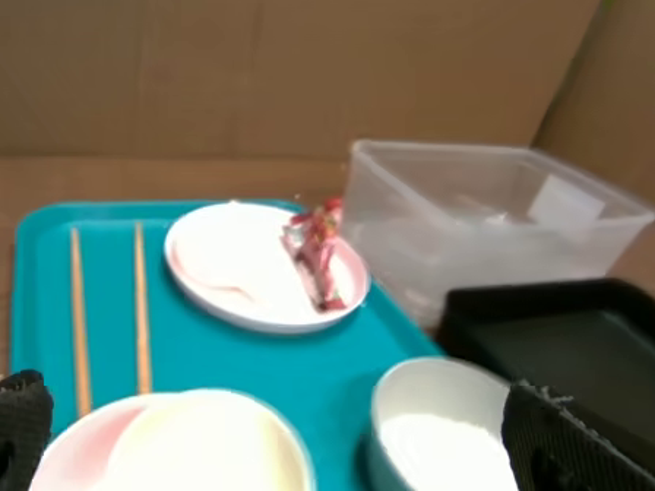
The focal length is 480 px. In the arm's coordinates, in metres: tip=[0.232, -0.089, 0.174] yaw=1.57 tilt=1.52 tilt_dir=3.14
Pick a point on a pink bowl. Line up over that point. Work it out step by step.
Pink bowl: at (70, 469)
Spot straight below the gripper: below the picture
Gap right in the picture ≈ -0.062 m
Gap up in the picture ≈ 0.060 m
Picture right, in the arm's axes = (cos(yaw), sin(yaw)) = (cos(1.57), sin(1.57)) = (0.001, 1.000)
Picture up, in the arm's axes = (-sin(yaw), cos(yaw)) = (-1.000, 0.001)
Move = gap right × picture right + gap up × picture up = -0.062 × (0.001, 1.000) + 0.060 × (-1.000, 0.001) = (-0.060, -0.062) m
Goal = tip + move = (0.232, -0.089) + (-0.060, -0.062) = (0.172, -0.151) m
Distance to move = √((-0.060)² + (-0.062)²) = 0.086 m
Lined up before moving (within 0.02 m)? 0.086 ≥ 0.02, so no
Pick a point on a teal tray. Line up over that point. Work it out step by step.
Teal tray: at (312, 373)
Spot straight below the gripper: below the picture
Gap right in the picture ≈ 0.065 m
Gap up in the picture ≈ 0.188 m
Picture right, in the arm's axes = (cos(yaw), sin(yaw)) = (cos(1.57), sin(1.57)) = (0.001, 1.000)
Picture up, in the arm's axes = (-sin(yaw), cos(yaw)) = (-1.000, 0.001)
Move = gap right × picture right + gap up × picture up = 0.065 × (0.001, 1.000) + 0.188 × (-1.000, 0.001) = (-0.188, 0.065) m
Goal = tip + move = (0.232, -0.089) + (-0.188, 0.065) = (0.044, -0.024) m
Distance to move = √((-0.188)² + 0.065²) = 0.199 m
Lined up before moving (within 0.02 m)? 0.199 ≥ 0.02, so no
